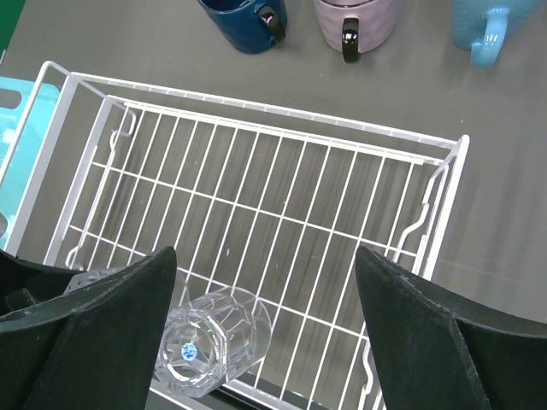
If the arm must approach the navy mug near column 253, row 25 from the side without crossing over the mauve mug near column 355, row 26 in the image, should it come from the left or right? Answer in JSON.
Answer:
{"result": "left"}
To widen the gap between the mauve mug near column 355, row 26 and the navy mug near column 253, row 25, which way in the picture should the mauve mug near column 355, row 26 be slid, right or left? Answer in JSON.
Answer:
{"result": "right"}
